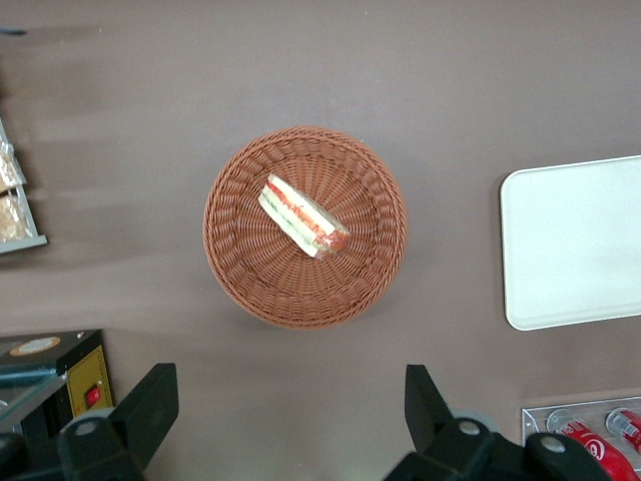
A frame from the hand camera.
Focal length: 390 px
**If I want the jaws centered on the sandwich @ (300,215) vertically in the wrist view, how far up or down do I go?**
A correction of 33 millimeters up.

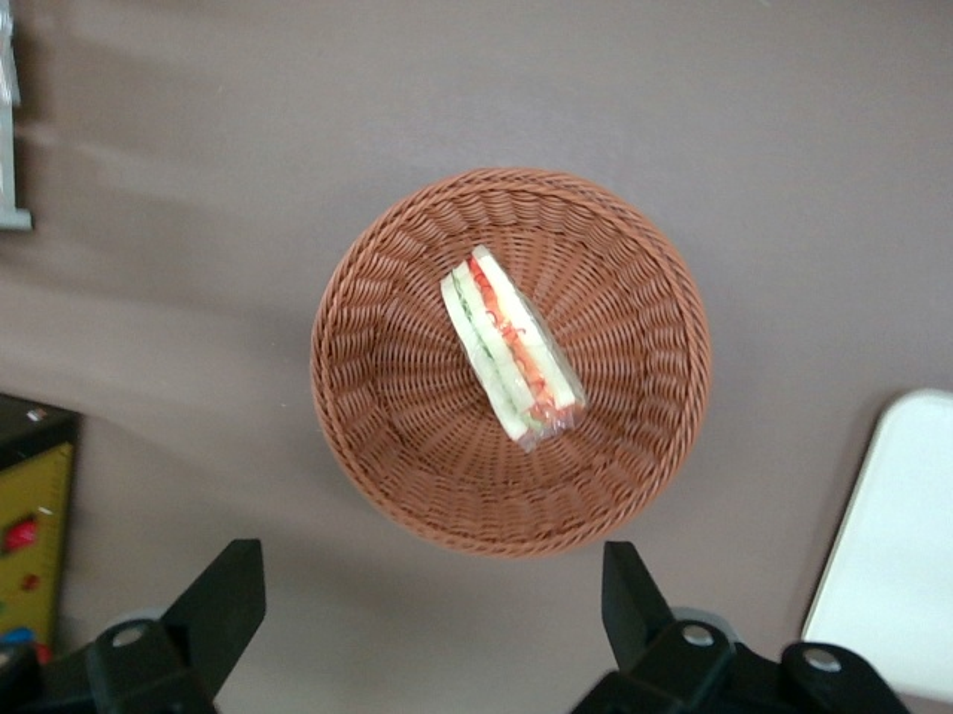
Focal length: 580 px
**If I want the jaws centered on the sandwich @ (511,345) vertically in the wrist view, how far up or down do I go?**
A correction of 29 millimeters up.

